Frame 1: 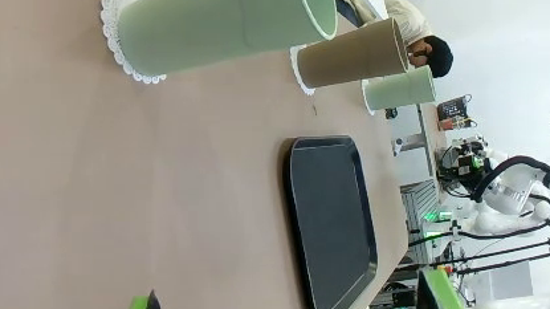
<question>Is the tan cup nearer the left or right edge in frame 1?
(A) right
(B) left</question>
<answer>A</answer>
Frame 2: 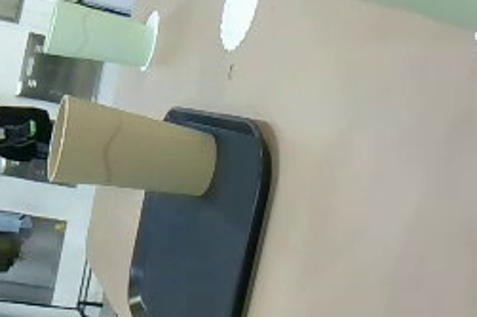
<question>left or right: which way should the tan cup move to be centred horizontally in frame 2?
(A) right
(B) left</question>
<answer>A</answer>
